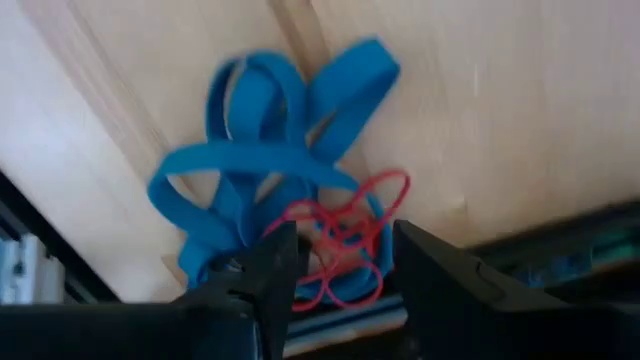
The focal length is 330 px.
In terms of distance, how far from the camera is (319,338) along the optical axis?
223mm

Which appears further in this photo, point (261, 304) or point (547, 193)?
point (547, 193)

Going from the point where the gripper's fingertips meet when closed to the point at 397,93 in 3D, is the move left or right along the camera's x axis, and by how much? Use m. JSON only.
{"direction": "right", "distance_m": 0.028}

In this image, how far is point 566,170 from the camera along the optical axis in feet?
0.58

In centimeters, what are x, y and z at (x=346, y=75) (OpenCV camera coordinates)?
(1.1, -4.3, 13.5)

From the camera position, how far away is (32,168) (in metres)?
0.18

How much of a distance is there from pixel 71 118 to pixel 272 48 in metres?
0.11

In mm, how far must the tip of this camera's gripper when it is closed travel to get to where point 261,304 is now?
53

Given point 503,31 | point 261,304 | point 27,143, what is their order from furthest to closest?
point 27,143, point 503,31, point 261,304

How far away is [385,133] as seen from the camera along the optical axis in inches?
6.60

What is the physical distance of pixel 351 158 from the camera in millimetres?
174

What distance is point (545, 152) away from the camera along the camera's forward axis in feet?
0.56

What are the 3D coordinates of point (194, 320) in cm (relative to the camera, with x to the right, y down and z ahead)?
(-1.4, 1.6, 3.6)

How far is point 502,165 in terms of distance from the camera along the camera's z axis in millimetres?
175

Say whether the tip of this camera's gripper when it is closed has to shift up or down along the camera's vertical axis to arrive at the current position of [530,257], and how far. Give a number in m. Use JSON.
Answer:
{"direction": "down", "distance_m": 0.025}

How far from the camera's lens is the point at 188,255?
18.2 cm

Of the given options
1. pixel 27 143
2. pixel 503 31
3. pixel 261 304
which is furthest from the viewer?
pixel 27 143

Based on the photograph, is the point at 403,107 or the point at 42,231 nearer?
the point at 403,107

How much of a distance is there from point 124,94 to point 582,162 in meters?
0.24

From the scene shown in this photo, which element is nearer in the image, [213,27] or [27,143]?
[213,27]

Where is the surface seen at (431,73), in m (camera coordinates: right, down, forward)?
(0.053, -0.050, 0.154)

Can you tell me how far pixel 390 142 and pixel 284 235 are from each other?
0.325 ft

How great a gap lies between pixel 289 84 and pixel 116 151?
0.353ft

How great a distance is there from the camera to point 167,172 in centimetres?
15.4

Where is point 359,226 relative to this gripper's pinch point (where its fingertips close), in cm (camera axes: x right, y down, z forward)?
(1.2, 0.8, 7.6)

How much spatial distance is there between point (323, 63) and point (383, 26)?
0.03 metres

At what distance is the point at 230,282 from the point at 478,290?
4.9cm
